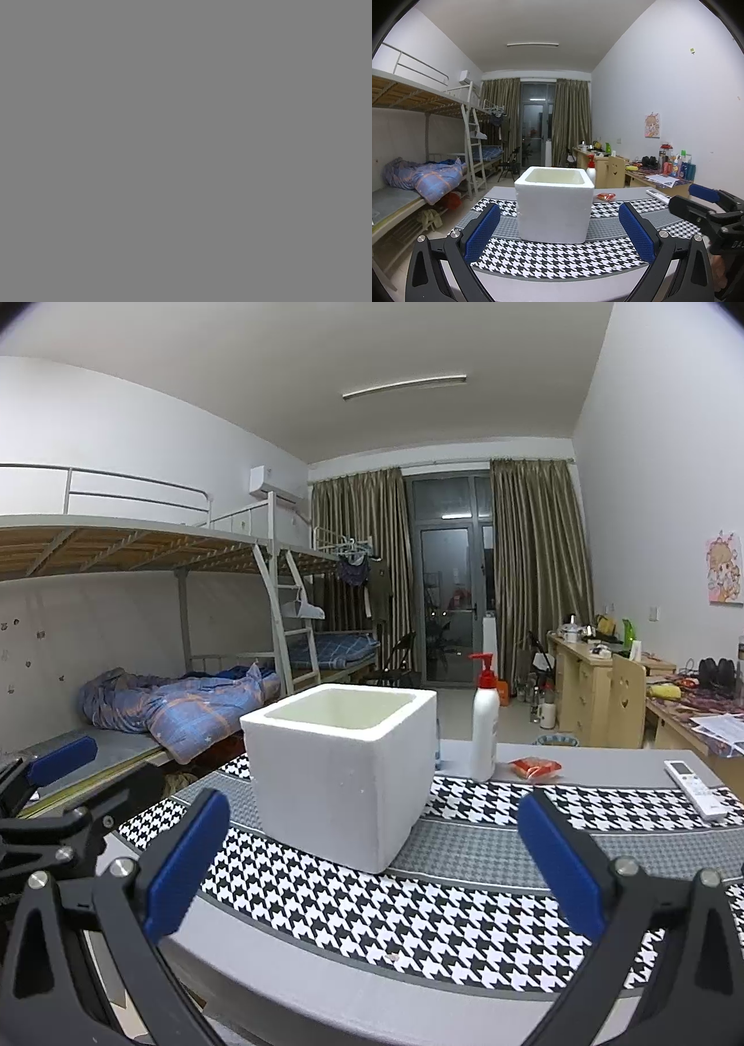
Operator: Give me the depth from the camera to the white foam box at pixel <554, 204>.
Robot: 0.30 meters
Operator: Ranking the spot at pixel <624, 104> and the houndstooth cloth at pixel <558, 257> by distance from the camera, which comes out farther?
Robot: the spot at pixel <624, 104>
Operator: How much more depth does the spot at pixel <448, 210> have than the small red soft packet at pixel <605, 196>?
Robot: 0.91 meters
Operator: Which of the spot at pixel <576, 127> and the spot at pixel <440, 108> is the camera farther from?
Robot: the spot at pixel <576, 127>
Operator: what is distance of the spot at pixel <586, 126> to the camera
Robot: 3.97 meters
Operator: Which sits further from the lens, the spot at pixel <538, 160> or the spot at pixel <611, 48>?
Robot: the spot at pixel <538, 160>
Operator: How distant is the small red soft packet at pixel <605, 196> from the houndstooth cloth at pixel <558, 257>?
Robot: 0.39 meters
